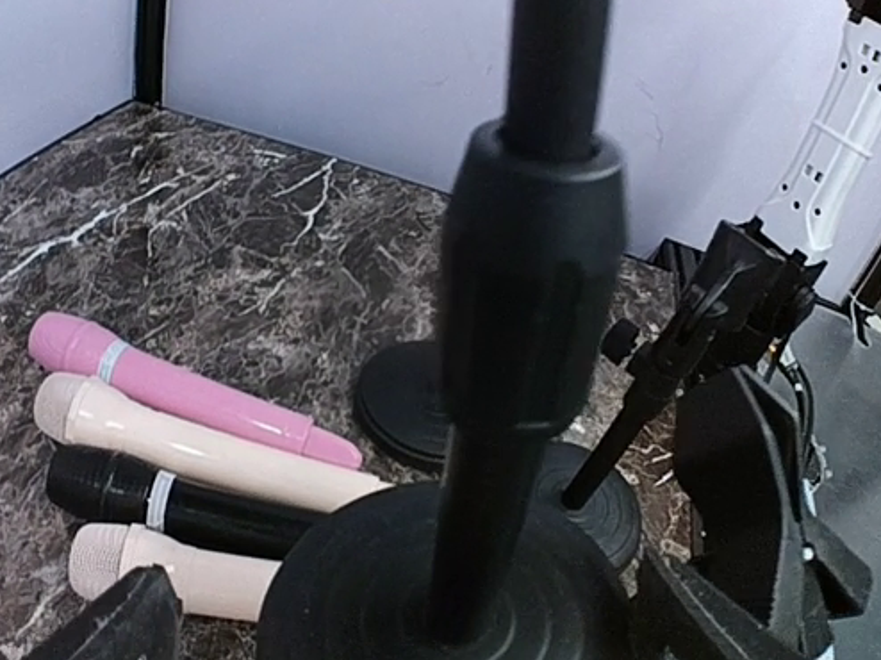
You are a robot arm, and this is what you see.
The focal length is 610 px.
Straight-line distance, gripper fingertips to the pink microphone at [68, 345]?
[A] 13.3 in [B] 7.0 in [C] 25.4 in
A

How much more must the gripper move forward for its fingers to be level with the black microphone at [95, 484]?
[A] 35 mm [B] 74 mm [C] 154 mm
C

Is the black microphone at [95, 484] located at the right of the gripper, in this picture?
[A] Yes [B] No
B

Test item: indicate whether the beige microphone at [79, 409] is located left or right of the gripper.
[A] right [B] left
B

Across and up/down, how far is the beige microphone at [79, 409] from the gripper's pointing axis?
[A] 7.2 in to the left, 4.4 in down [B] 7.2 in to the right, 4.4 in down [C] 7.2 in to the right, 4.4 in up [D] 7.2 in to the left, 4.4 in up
A

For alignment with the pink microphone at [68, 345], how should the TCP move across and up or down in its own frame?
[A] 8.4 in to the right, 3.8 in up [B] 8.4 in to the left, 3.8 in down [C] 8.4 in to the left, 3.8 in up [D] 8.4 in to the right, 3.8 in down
B

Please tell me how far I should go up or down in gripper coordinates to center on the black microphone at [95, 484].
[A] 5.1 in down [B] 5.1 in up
A

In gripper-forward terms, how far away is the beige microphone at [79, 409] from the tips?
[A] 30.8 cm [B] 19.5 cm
B

